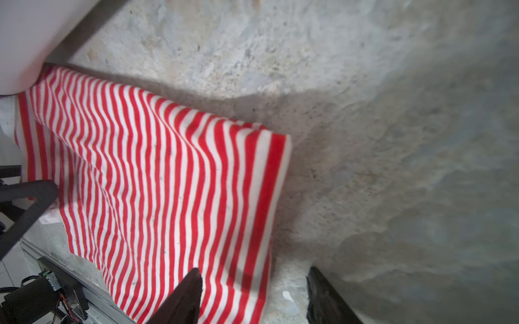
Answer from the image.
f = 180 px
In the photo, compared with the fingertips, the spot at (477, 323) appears lower.
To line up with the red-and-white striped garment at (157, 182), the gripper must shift left.
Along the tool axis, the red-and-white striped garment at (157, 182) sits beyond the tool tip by 0.051 metres.
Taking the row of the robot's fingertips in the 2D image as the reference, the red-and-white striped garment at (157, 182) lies above it.
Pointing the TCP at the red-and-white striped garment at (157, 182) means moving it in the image up.
